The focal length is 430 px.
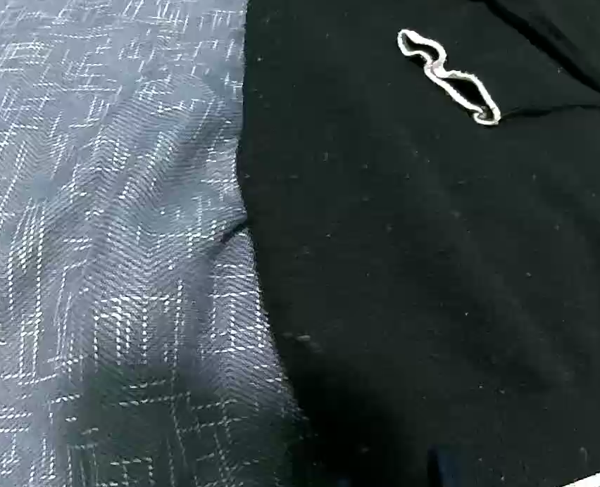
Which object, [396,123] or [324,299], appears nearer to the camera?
[324,299]

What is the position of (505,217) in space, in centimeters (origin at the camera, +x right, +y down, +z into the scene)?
(7.9, -1.3, 15.7)

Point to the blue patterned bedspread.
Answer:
[6,210]

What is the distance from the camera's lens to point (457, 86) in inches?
7.36

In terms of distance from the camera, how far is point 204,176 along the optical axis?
0.439ft

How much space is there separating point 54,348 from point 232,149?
81 millimetres

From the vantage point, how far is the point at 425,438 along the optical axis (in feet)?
0.355

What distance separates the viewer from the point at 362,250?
0.431 ft

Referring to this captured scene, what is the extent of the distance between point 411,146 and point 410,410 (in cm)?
9.4

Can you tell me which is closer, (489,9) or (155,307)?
(155,307)

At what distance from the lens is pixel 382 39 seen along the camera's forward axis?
18.7 centimetres

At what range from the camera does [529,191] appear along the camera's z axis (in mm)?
169

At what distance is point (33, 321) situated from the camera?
0.101 meters

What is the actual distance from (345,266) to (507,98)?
13.7 cm

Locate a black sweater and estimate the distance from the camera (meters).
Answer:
(464, 196), 0.156 meters

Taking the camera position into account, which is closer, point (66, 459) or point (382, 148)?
point (66, 459)

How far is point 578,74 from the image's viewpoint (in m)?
0.242

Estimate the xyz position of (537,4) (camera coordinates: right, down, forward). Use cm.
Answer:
(16.6, -20.0, 26.6)
